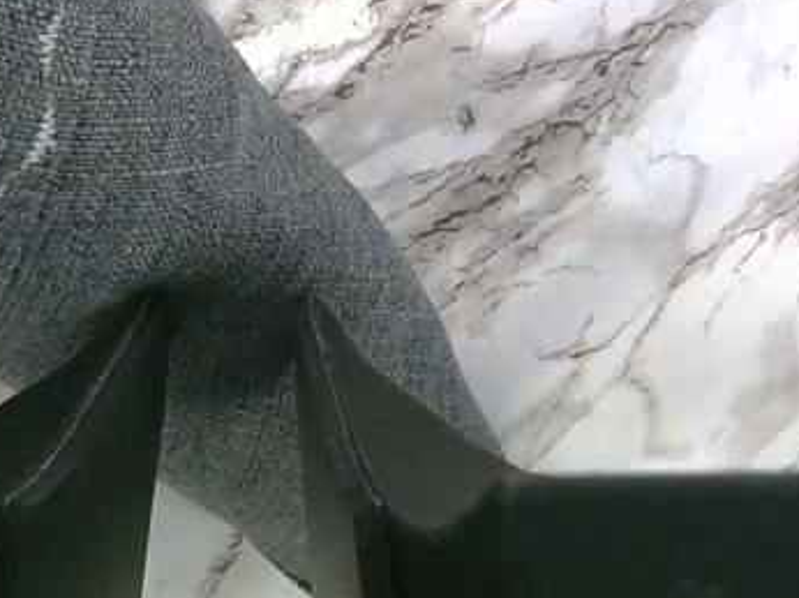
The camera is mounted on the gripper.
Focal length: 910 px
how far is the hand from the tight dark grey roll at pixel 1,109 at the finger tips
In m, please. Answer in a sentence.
The straight-line distance between the gripper tips and the tight dark grey roll at pixel 1,109 is 0.05 metres.
